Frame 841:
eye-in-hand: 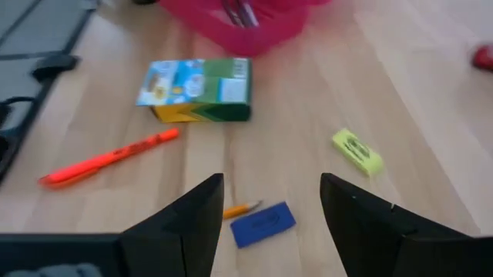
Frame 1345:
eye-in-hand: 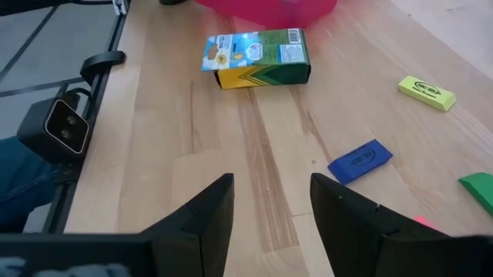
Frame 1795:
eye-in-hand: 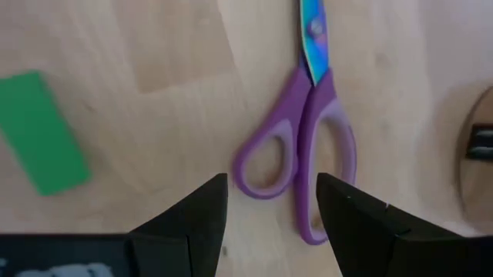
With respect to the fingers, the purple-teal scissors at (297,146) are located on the right.
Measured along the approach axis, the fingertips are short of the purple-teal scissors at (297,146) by 3.4 centimetres.
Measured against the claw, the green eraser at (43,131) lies left.
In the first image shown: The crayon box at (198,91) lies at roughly 25.8 centimetres from the camera.
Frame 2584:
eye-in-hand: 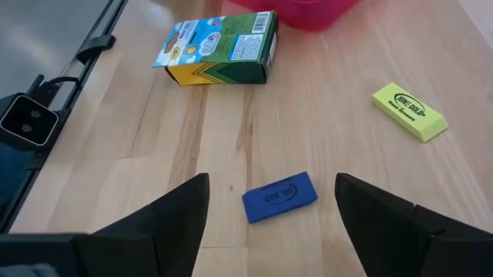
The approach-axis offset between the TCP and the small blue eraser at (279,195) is 4.8 centimetres.
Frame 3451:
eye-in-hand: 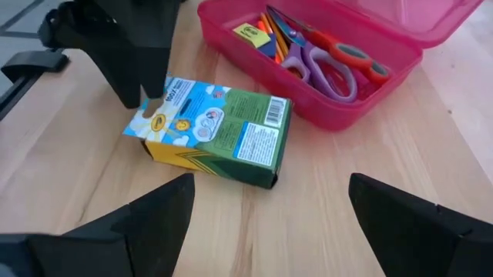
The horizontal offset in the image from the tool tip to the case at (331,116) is 5.7 centimetres to the right.
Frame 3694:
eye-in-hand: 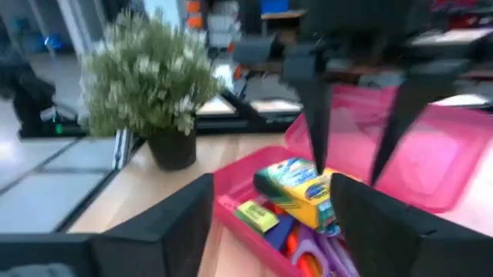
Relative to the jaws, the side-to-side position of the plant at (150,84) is 12.2 centimetres to the left.
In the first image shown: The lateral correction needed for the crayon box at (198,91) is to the left.
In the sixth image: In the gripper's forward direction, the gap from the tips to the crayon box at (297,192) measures 11.8 centimetres.
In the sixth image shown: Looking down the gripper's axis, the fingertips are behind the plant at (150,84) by 19.4 centimetres.
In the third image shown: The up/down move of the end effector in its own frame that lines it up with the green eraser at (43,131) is 2.3 centimetres up.
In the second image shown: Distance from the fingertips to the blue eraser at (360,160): 12.5 centimetres.
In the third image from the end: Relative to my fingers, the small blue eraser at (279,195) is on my right.
